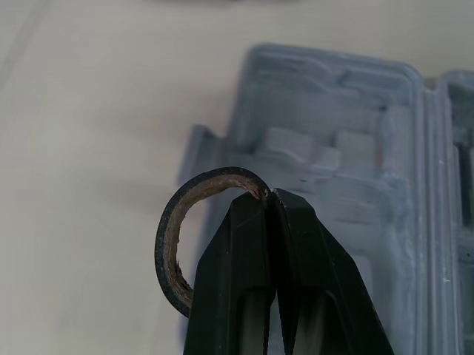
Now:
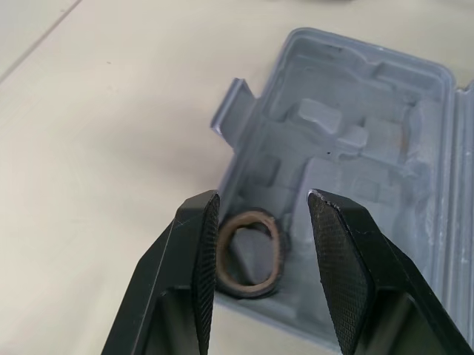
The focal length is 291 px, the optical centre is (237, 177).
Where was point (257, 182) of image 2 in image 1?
hidden
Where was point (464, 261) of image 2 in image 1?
[445, 280]
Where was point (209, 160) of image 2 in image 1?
hidden
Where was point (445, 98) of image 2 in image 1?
[414, 101]
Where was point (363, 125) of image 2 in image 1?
[334, 144]
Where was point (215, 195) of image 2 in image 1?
on the gripper
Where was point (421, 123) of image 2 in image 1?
[393, 132]
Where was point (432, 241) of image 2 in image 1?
[414, 261]
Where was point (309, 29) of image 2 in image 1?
[266, 45]
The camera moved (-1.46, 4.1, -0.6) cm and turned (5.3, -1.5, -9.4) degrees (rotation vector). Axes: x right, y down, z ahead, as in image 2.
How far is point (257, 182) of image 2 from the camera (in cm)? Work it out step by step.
In image 1: hidden, so can't triangulate
Depth: about 17.2 cm
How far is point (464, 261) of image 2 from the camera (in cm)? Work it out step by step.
In image 1: (445, 280)
Lens distortion: small
Corrected for the turn = (445, 280) rotated by (-5.3, 1.5, 9.4) degrees = (443, 350)
Shift in y = 350 - 261 = 89 px
Pixels from centre = 350 - 177 = 173 px
Depth = (focal length * move down - pixels from centre * move ahead) / shift = (291 * 4.1 - 173 * (-0.6)) / 89 = (1193.1 - (-103.8)) / 89 = 1296.9 / 89 = 14.6 cm
